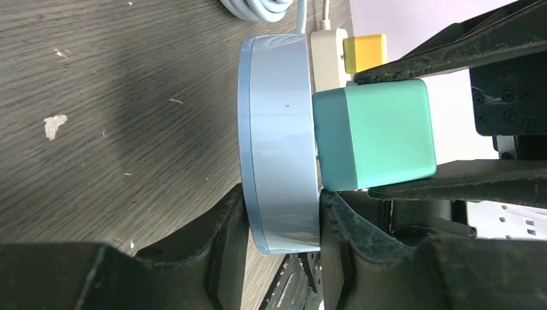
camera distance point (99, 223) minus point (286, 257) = -17 cm
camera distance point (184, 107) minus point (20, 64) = 7 cm
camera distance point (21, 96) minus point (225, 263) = 2 cm
